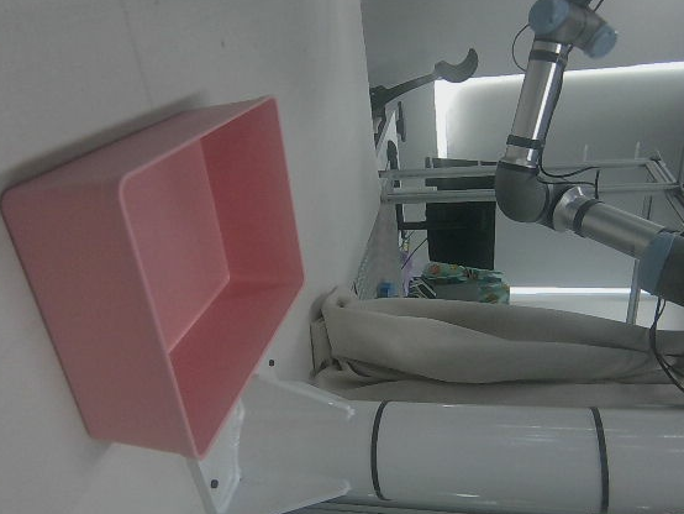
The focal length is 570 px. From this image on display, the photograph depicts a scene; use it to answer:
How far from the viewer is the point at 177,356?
60.2 cm

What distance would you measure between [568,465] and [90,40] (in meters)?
0.642

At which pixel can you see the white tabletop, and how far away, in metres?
(112, 73), 0.528 metres

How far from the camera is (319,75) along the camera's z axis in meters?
1.196

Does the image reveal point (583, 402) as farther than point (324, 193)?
No

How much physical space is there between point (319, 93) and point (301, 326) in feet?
1.613

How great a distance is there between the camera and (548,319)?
3.590 ft

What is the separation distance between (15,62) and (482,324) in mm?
906

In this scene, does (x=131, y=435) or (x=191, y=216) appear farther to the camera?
(x=191, y=216)

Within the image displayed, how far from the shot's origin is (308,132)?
1.110m

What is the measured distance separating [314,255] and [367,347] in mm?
218

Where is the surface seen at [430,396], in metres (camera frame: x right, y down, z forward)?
(0.165, 0.260, 1.053)

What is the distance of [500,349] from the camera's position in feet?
3.422

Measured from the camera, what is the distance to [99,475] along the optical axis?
1.632 feet

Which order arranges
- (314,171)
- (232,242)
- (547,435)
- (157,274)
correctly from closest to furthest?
(157,274) < (547,435) < (232,242) < (314,171)

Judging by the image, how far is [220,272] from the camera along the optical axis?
28.73 inches

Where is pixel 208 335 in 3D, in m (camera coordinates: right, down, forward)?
(-0.148, 0.087, 0.634)

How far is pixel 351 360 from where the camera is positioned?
43.14 inches

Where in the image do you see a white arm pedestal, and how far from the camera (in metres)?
[482,447], 0.658 metres
